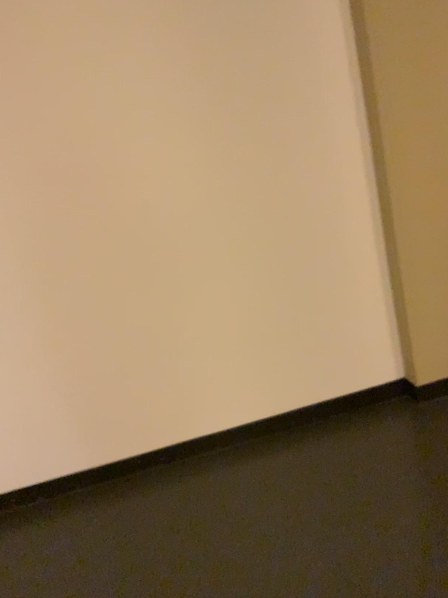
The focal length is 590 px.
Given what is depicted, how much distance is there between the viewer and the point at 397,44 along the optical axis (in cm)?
251

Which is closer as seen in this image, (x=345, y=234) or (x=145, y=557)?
(x=145, y=557)

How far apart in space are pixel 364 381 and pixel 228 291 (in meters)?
0.86

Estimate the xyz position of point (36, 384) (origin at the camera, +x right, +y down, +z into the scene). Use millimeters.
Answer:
(-847, 387, 2685)

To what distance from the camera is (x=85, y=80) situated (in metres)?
2.42

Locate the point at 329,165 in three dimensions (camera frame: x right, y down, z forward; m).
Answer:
(0.49, -0.62, 2.71)

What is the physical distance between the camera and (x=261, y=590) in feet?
6.43

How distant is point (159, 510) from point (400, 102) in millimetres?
2053

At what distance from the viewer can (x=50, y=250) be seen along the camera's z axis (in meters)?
2.56

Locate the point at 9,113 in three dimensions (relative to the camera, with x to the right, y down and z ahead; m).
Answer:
(-0.87, -0.75, 2.40)

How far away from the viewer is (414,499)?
222 cm

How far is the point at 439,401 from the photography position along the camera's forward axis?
9.44 feet

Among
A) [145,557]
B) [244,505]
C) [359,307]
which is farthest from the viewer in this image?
[359,307]

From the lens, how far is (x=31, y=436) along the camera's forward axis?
8.99ft

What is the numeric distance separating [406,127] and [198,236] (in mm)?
1050

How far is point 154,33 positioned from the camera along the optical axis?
243 cm

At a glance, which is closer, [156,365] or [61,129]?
[61,129]

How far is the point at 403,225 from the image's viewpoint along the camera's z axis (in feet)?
8.87

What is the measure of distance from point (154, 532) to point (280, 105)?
1884mm

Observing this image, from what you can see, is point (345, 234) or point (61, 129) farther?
point (345, 234)

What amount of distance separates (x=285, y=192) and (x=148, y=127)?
68cm

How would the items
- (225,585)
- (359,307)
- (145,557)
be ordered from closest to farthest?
1. (225,585)
2. (145,557)
3. (359,307)

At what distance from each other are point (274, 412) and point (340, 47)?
68.5 inches
